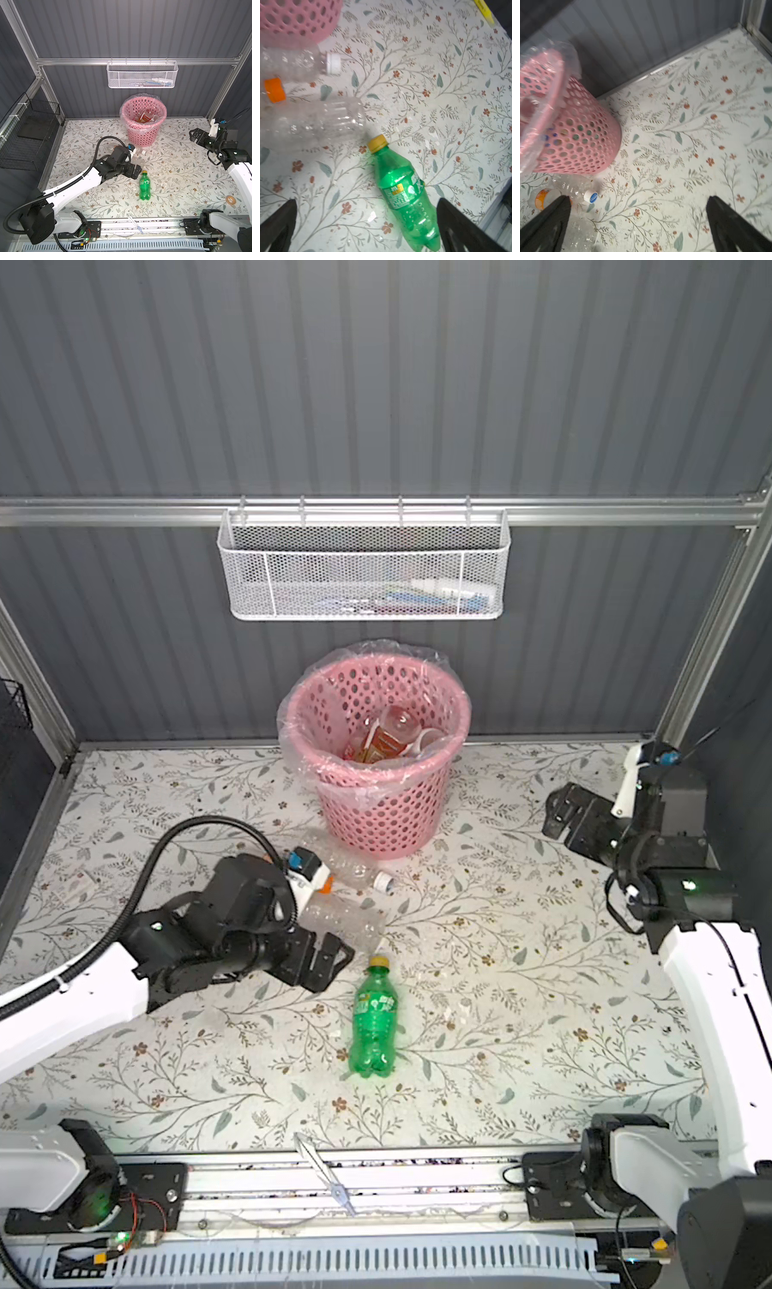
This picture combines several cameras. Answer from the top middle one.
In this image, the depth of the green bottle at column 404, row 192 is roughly 19.1 centimetres.
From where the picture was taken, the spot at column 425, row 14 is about 37.1 centimetres away.
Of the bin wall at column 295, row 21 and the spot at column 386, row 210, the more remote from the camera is the spot at column 386, row 210.
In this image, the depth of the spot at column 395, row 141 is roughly 26.8 centimetres.
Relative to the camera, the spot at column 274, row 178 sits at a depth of 18.3 centimetres.
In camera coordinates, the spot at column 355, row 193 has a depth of 22.2 centimetres.
